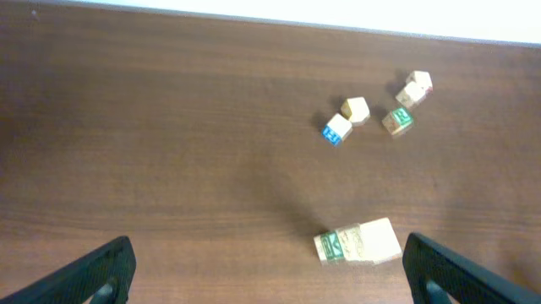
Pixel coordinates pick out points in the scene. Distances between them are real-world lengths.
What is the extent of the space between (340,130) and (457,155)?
0.225m

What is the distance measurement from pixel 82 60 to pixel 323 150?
43.3 cm

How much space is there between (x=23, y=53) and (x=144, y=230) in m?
0.375

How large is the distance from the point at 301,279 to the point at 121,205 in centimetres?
26.3

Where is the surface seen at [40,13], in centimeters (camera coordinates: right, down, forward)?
(-41.7, -25.3, 49.1)

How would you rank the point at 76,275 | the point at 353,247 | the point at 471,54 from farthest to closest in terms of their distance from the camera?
the point at 471,54
the point at 353,247
the point at 76,275

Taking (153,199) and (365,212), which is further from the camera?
(365,212)

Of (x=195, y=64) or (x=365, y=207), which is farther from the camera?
(x=195, y=64)

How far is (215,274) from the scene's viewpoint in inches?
13.90

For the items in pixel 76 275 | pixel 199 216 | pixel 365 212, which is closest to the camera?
pixel 76 275

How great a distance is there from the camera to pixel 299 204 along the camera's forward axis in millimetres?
405

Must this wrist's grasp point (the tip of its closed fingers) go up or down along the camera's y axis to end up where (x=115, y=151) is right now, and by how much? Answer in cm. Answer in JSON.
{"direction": "up", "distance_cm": 3.6}

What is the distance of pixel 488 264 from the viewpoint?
0.402 metres

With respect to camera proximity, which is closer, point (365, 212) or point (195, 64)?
point (365, 212)

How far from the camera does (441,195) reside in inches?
17.31

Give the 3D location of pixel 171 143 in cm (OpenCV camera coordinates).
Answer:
(-15.2, -1.5, 41.9)

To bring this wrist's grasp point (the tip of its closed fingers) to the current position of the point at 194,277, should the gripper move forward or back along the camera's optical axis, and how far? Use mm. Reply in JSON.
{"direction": "forward", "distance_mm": 254}

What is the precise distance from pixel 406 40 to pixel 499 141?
10.58 inches

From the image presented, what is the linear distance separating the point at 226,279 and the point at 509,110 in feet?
2.006

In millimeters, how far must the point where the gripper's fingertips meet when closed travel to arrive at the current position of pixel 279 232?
300

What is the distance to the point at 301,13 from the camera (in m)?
0.551

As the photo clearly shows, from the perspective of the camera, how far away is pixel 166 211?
0.377 metres

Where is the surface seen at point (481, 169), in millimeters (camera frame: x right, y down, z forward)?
(364, 29, 469)

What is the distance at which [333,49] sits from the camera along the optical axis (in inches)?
21.35

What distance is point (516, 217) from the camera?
0.440 metres

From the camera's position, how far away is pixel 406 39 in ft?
1.907

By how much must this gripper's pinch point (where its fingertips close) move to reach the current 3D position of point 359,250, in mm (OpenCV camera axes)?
(84, 57, 160)
